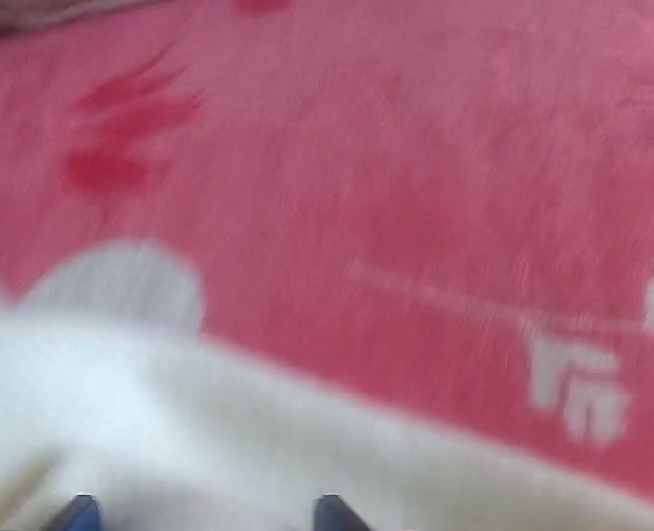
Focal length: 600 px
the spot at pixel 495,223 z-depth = 10 inches
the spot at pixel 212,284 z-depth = 10 inches
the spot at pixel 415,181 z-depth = 11 inches
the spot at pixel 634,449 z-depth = 7 inches
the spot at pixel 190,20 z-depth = 16 inches
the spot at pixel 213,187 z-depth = 12 inches
